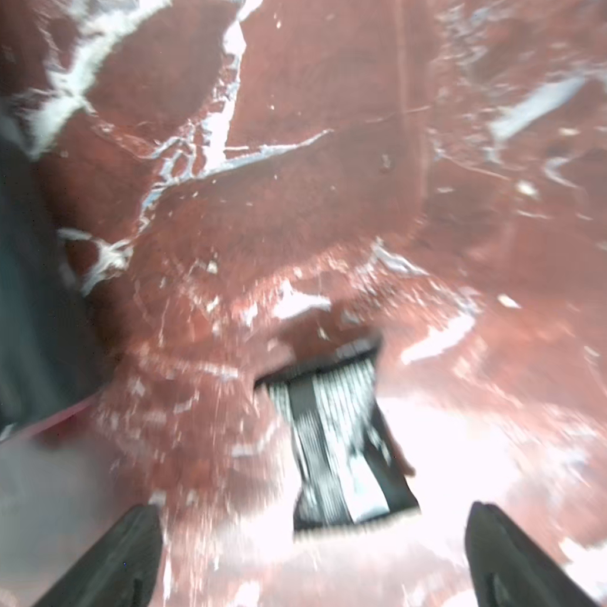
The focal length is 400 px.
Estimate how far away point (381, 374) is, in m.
0.169
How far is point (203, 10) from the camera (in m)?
0.164
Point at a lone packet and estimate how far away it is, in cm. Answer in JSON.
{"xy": [335, 446], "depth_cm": 14.7}
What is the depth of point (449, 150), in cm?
15.2
